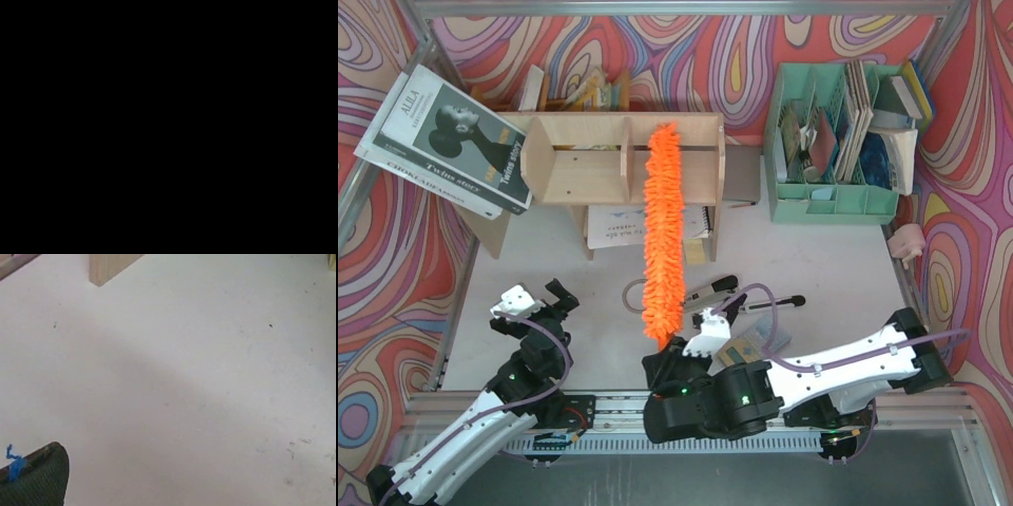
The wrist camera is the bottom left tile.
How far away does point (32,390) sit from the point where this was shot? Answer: That's 327 mm.
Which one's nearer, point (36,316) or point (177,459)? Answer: point (177,459)
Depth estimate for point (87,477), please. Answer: Its depth is about 293 mm.
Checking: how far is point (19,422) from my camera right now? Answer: Approximately 311 mm.
